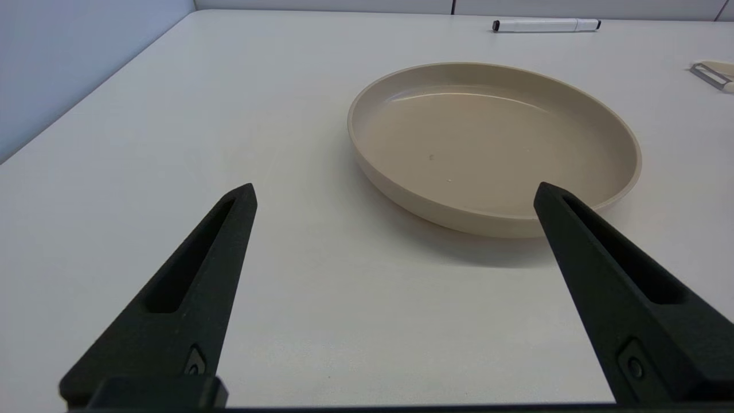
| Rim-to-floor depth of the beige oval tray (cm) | 2.7 cm |
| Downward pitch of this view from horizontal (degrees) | 43° |
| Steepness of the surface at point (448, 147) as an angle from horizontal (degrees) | 2° |
